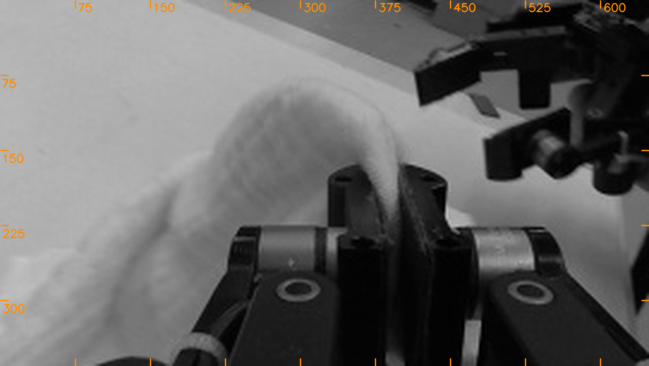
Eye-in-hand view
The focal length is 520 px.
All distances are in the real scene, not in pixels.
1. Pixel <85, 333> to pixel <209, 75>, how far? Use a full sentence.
The straight-line distance between pixel <85, 333> and pixel <209, 75> is 252 mm.
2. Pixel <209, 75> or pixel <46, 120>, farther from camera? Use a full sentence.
Of pixel <209, 75> and pixel <46, 120>, the one sitting further away is pixel <209, 75>.
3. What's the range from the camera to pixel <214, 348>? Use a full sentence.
Pixel <214, 348> lies at roughly 67 mm from the camera.
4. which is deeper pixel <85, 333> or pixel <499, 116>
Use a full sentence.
Depth comparison of pixel <85, 333> and pixel <499, 116>: the farther is pixel <499, 116>.
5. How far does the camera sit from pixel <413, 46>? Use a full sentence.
Relative to the camera, pixel <413, 46> sits at a depth of 2622 mm.
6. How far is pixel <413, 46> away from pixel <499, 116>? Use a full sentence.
Pixel <499, 116> lies at a distance from pixel <413, 46> of about 2221 mm.
